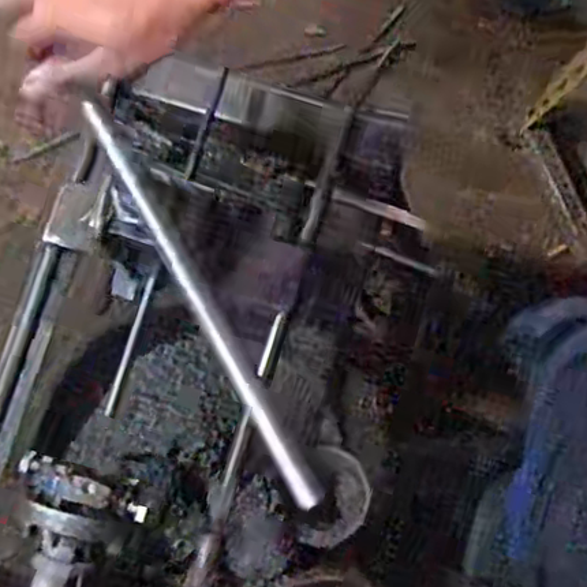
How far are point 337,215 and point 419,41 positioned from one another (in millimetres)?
165

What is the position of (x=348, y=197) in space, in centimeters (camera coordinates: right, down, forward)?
(5.1, -8.7, 74.2)

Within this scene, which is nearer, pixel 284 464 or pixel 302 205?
pixel 284 464

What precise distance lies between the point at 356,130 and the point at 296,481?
1.197ft

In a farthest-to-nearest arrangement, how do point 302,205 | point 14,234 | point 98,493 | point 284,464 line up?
1. point 14,234
2. point 302,205
3. point 98,493
4. point 284,464

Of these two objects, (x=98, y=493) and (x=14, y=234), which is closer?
(x=98, y=493)

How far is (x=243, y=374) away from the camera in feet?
1.566

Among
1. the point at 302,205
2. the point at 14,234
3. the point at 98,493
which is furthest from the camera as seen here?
the point at 14,234

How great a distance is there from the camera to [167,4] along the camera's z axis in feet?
1.505

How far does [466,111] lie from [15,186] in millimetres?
1004

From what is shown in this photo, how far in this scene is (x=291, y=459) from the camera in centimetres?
46.5

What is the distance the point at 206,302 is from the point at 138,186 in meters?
0.085

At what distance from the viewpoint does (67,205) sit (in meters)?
0.677

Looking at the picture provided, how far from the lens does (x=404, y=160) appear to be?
0.727 meters

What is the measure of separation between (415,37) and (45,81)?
1.096ft

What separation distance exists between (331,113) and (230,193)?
0.118 metres

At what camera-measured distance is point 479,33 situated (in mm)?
681

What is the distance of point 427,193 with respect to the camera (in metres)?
0.736

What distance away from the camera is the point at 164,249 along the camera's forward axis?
19.74 inches

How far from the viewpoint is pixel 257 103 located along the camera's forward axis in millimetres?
719

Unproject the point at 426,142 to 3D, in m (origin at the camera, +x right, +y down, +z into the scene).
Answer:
(0.118, -0.133, 0.717)

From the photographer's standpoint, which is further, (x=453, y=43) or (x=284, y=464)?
(x=453, y=43)

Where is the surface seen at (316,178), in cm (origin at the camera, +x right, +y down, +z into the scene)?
(2.1, -10.5, 74.8)
